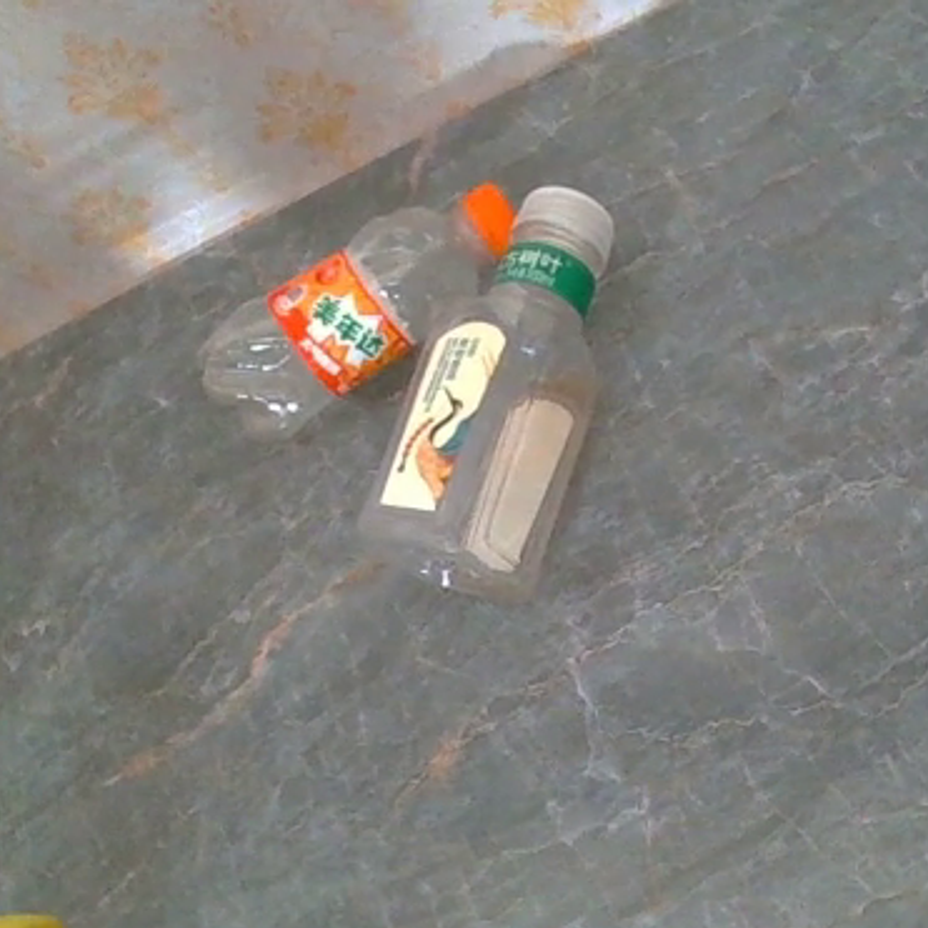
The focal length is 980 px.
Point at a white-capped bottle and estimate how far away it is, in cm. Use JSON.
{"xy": [479, 464], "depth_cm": 35.0}
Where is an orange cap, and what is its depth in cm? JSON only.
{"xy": [489, 211], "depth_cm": 42.6}
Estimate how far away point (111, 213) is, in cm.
56.0
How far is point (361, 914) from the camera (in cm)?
36.6
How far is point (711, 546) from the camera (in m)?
0.35
